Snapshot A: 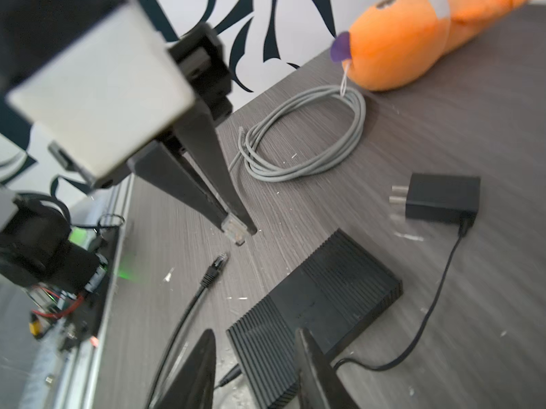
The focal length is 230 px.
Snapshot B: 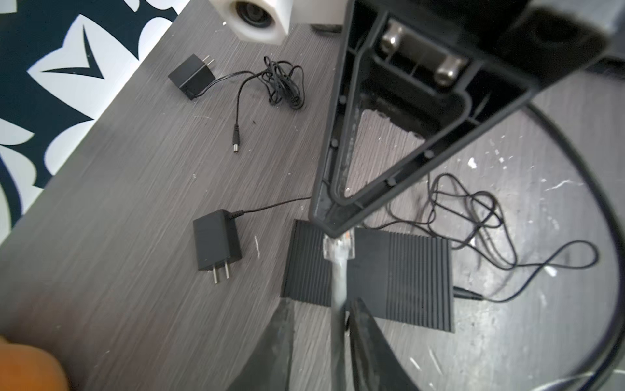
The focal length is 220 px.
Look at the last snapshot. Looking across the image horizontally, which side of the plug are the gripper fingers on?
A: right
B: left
A
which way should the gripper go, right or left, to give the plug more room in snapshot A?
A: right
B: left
B
